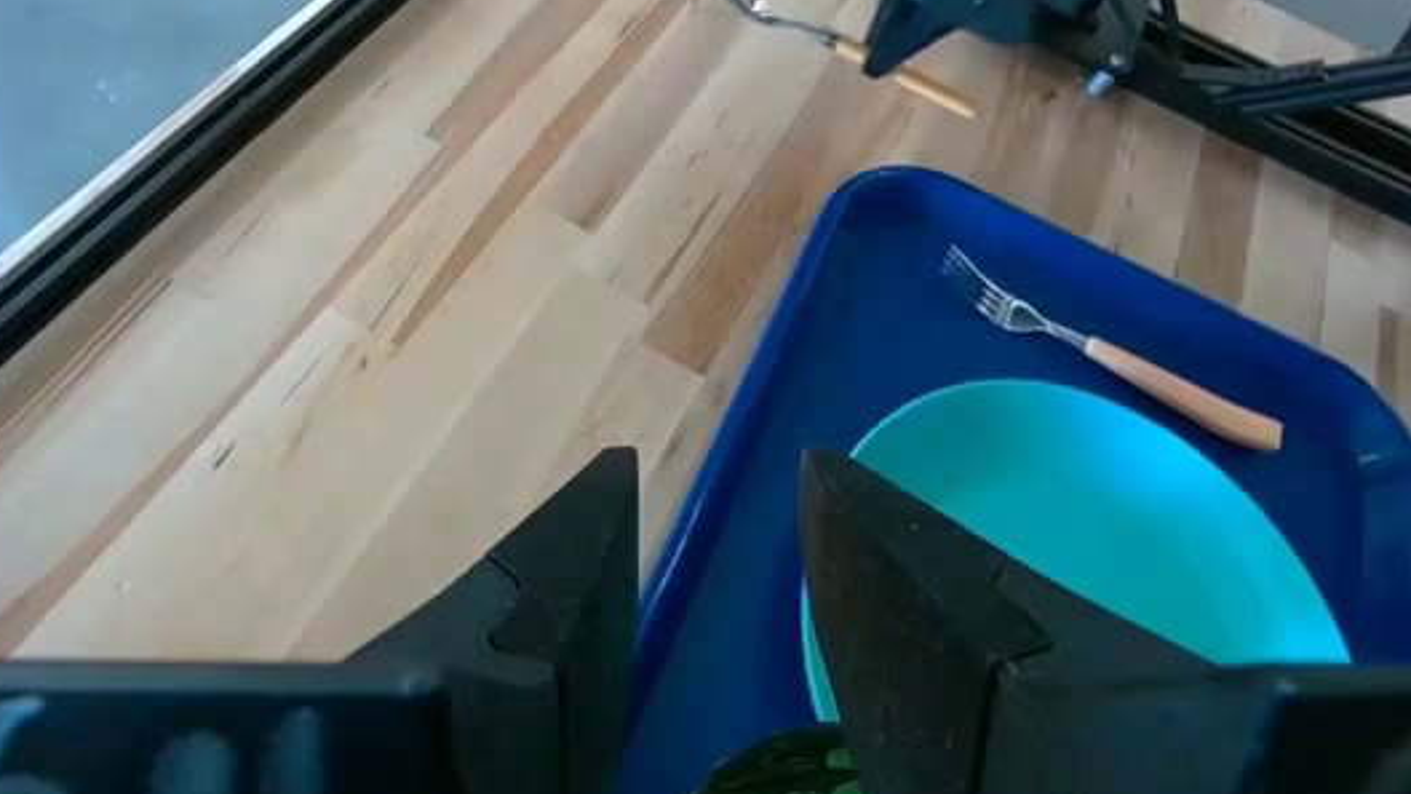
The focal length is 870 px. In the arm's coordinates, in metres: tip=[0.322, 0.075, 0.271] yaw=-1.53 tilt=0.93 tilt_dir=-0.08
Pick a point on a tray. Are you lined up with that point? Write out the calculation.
Tray: pixel (872, 335)
Spot straight below the gripper: (566, 766)
Offset right in the image ≈ 0.156 m
Offset up in the image ≈ 0.216 m
Image right, in the arm's axes = (cos(yaw), sin(yaw)) = (cos(-1.53), sin(-1.53)) = (0.041, -0.999)
Image up, in the arm's axes = (-sin(yaw), cos(yaw)) = (0.999, 0.041)
Move = offset right × image right + offset up × image up = 0.156 × (0.041, -0.999) + 0.216 × (0.999, 0.041) = (0.222, -0.147) m
New position = tip + move = (0.322, 0.075) + (0.222, -0.147) = (0.544, -0.072) m
Distance to move = √(0.222² + (-0.147)²) = 0.266 m
Lined up (within 0.02 m)? 0.266 ≥ 0.02, so no
